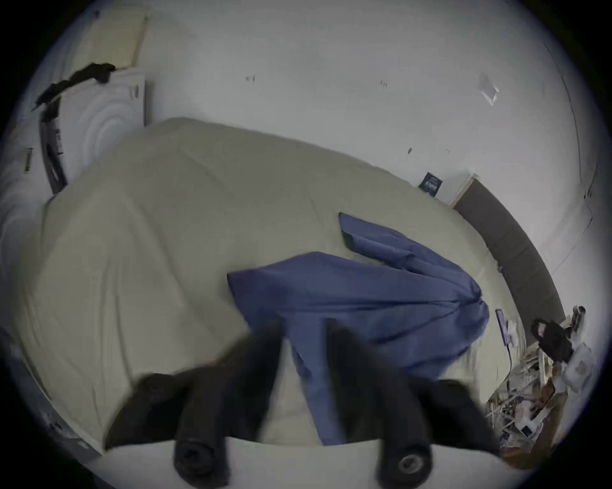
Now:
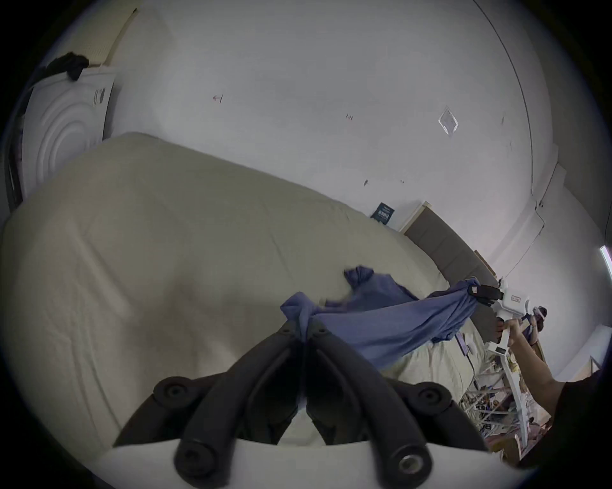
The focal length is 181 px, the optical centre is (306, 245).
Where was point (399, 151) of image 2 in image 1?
[442, 118]
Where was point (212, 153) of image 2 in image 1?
[253, 128]
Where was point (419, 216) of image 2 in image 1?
[468, 189]
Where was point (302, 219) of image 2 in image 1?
[346, 182]
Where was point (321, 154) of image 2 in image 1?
[362, 122]
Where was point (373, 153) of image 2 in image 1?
[415, 120]
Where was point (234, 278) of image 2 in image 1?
[274, 227]
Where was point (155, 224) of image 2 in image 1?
[198, 184]
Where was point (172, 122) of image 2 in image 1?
[209, 104]
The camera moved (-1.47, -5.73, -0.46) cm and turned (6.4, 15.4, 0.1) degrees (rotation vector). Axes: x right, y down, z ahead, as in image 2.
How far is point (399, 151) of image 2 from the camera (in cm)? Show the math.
Match in image 1: (442, 118)
Lens distortion: too large to triangulate
Depth by eye ~ 96.9 cm
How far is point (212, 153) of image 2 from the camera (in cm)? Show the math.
Match in image 1: (253, 128)
Lens distortion: too large to triangulate
Depth by eye ~ 76.4 cm
